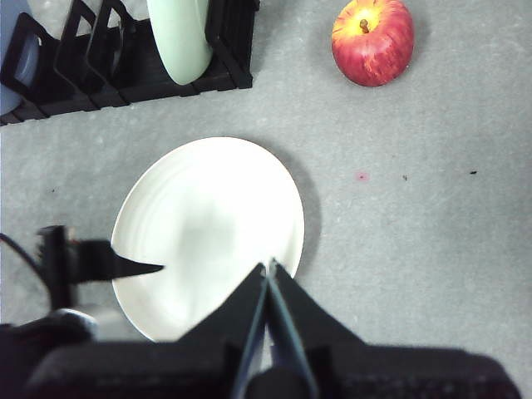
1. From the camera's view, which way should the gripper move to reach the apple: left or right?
Right
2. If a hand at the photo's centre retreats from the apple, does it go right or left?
Left
